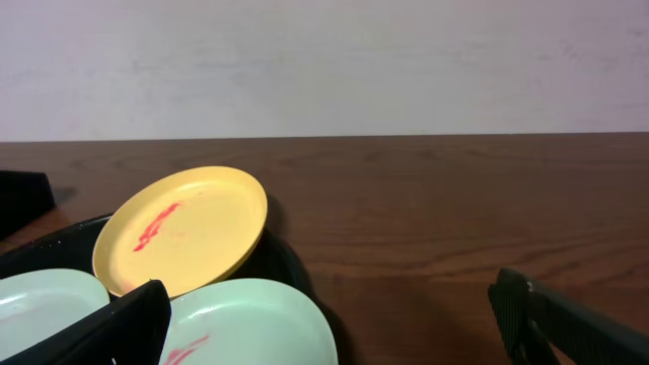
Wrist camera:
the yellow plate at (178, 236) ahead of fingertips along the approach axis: 22 cm.
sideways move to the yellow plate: 15 cm left.
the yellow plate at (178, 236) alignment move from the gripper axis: 15 cm left, 13 cm down.
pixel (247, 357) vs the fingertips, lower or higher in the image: Lower.
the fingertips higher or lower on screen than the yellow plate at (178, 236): Lower.
